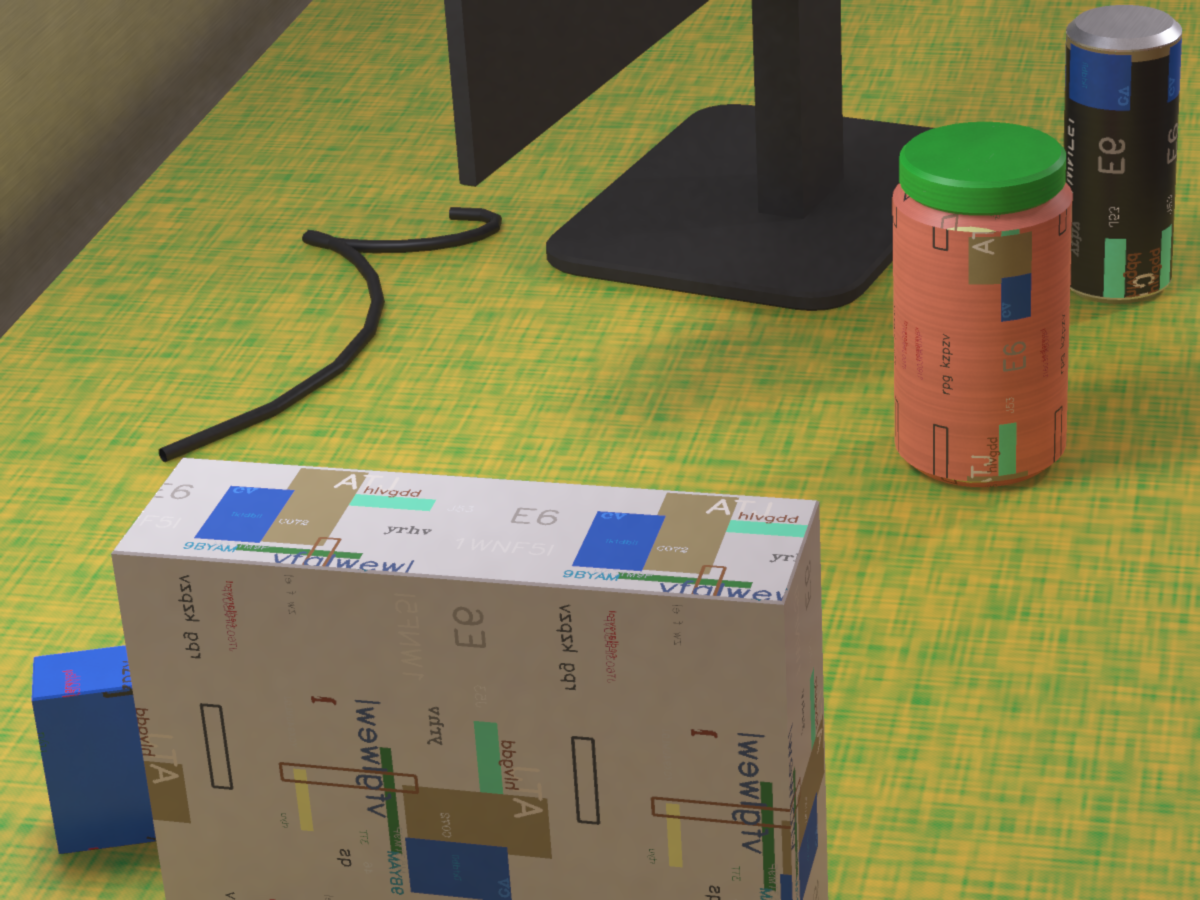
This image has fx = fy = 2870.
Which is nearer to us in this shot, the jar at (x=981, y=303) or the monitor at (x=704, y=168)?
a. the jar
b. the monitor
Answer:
a.
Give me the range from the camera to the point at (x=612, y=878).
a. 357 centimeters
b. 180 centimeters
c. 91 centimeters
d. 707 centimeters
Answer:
c.
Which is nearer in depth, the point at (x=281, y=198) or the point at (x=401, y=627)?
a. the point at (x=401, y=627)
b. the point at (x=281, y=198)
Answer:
a.
